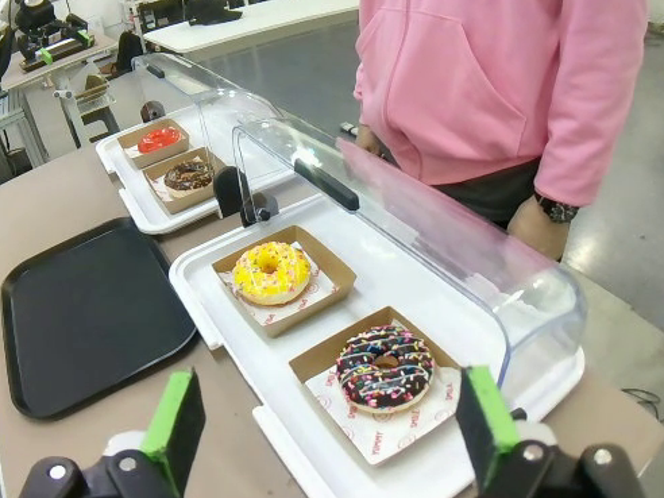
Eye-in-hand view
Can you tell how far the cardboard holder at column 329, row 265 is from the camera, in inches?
It's 23.3 inches away.
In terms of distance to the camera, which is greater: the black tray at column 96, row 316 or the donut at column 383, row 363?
The farther one is the black tray.
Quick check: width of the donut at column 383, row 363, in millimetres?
That'd be about 89 millimetres.
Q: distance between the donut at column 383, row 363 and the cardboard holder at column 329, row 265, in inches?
Close to 6.8 inches.
